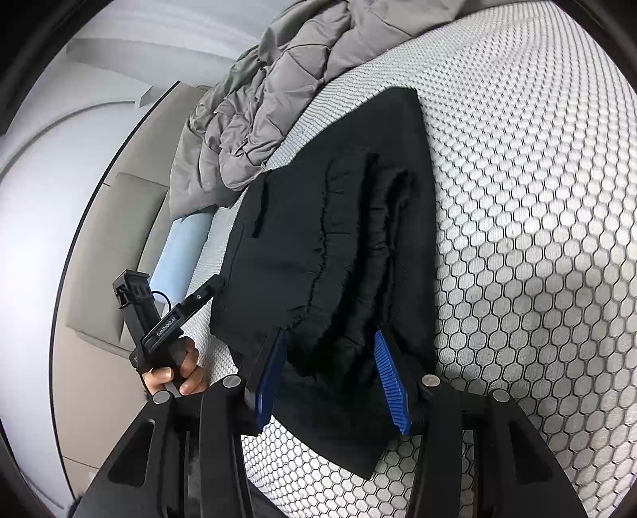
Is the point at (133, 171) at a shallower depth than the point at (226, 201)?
no
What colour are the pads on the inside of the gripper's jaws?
The pads are blue.
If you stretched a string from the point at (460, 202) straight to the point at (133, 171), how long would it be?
roughly 1.638 metres
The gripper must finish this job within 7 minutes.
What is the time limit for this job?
The time limit is 7 minutes.
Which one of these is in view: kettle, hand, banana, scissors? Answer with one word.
Hand
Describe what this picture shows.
A gripper with two jaws is positioned over a folded black cloth item on a bed with a honeycomb-patterned cover, while a hand holds another device nearby.
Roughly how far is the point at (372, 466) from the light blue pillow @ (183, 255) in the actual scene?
roughly 0.879 metres
